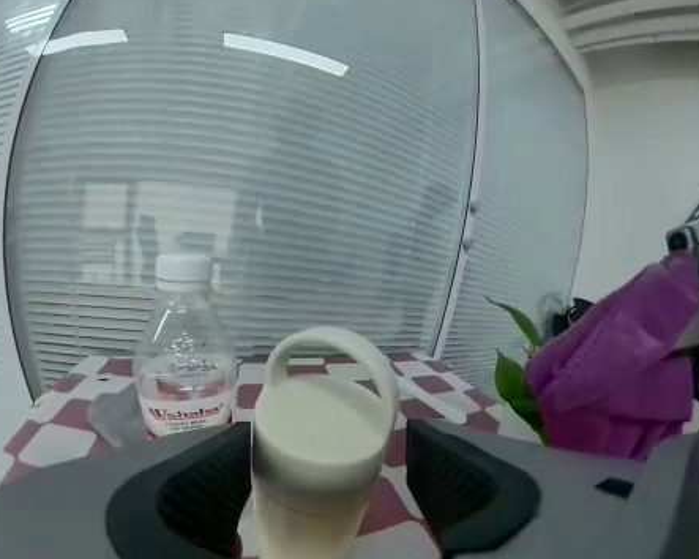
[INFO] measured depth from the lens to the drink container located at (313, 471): 0.06 m.
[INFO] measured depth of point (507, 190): 0.72 m.
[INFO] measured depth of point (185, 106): 0.34 m.
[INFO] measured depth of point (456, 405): 0.40 m.
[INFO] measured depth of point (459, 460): 0.05 m.
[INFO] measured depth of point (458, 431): 0.06 m.
